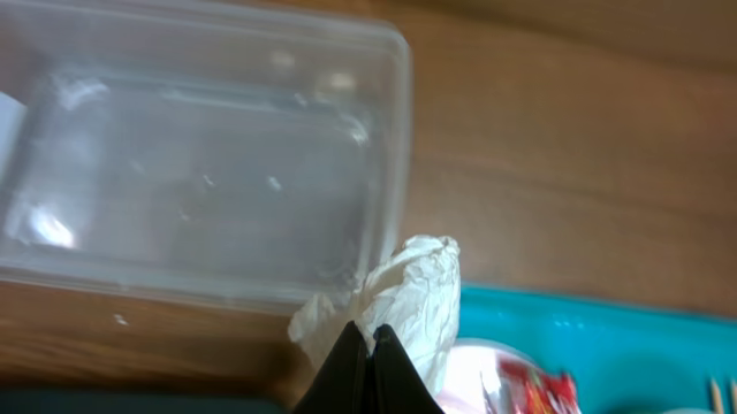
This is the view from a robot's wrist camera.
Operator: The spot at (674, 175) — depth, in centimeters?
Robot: About 36.0 cm.
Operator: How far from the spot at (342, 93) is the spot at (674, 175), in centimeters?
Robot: About 32.9 cm.
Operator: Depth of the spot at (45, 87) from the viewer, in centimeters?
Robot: About 32.6 cm.
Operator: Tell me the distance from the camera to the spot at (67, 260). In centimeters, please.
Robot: About 30.5 cm.
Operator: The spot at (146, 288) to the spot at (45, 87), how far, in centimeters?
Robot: About 20.1 cm.
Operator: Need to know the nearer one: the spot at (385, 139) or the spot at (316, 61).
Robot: The spot at (316, 61).
